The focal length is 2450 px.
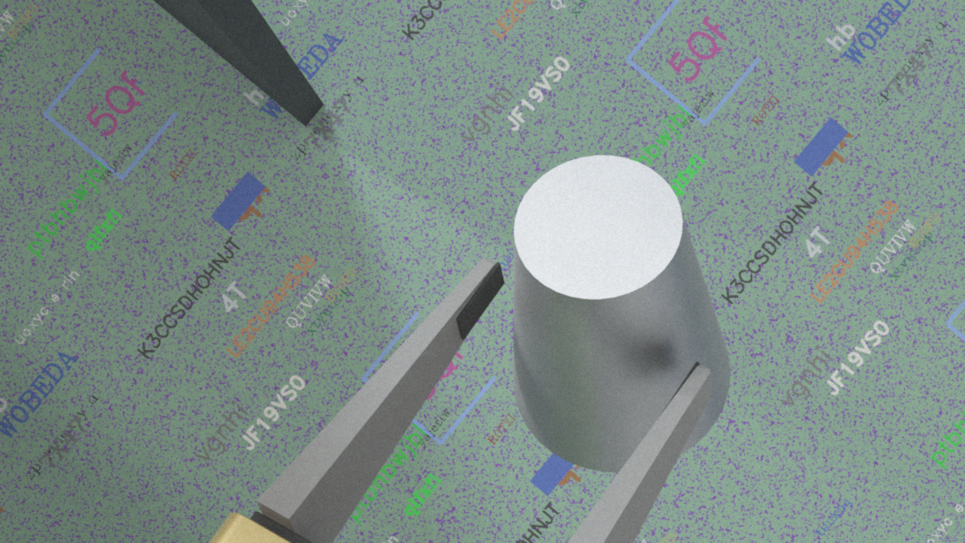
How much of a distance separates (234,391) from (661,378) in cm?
93.7

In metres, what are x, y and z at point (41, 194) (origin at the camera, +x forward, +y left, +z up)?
(1.694, 0.304, 0.053)

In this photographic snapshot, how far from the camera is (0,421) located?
169.1cm

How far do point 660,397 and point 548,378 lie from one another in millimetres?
37

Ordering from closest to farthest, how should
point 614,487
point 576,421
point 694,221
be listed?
1. point 614,487
2. point 576,421
3. point 694,221

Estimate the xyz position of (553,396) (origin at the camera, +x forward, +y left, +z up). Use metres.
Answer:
(0.797, -0.023, -0.041)

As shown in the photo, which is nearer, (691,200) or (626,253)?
(626,253)

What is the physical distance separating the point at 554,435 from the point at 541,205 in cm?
9.2

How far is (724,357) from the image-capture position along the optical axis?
2.703ft

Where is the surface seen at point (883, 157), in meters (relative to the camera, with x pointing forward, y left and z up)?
(1.695, -0.277, 0.078)

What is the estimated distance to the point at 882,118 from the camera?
1.696 m

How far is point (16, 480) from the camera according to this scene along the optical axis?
168.9 centimetres

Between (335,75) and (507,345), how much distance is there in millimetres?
221

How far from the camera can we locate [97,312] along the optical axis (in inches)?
66.63

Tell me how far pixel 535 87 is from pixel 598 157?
93.1cm

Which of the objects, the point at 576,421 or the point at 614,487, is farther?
the point at 576,421

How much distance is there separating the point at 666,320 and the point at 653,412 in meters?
0.044

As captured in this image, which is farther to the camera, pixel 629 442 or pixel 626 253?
pixel 629 442

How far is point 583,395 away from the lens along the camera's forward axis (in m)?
0.787

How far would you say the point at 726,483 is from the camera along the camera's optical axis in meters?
1.689

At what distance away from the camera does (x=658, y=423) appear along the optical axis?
76.2 centimetres

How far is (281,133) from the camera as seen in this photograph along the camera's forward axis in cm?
169.5

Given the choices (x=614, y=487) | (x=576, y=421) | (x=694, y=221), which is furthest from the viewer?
(x=694, y=221)
